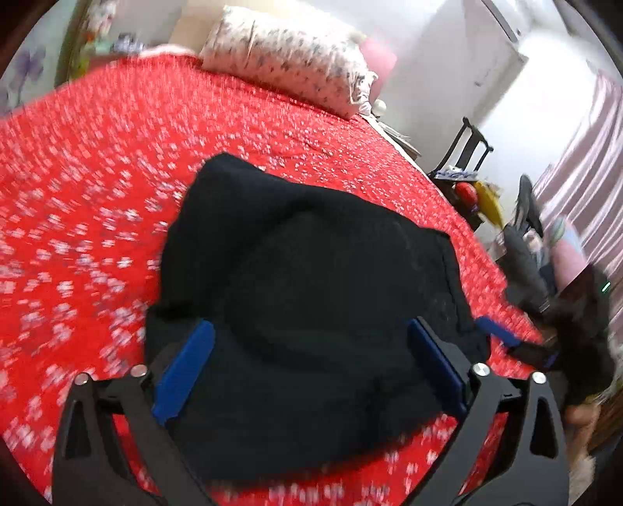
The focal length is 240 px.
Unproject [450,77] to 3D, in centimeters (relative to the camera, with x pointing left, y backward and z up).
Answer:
(-124.1, -140.2, 158.1)

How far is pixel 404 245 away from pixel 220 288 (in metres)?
0.174

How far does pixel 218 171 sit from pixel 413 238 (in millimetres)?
205

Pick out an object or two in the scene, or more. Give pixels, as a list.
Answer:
- red bedspread [97, 187]

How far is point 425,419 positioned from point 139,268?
228 millimetres

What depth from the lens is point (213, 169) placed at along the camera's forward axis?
0.535ft

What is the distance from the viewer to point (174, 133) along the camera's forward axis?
0.930 feet

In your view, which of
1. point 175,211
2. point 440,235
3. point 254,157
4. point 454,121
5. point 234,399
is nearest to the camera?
point 234,399

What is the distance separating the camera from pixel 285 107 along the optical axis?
659 millimetres

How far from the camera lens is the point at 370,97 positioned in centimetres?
141.8

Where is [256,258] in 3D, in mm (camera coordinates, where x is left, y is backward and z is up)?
(35, -149, -2)

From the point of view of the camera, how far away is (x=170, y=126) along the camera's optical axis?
29.2 cm

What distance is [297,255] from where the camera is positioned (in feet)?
0.530

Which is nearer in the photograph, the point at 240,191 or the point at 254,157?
the point at 240,191

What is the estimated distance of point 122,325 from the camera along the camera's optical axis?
111mm

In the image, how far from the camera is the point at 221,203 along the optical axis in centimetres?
14.4

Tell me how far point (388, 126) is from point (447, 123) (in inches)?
27.54

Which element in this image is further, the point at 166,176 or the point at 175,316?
the point at 166,176
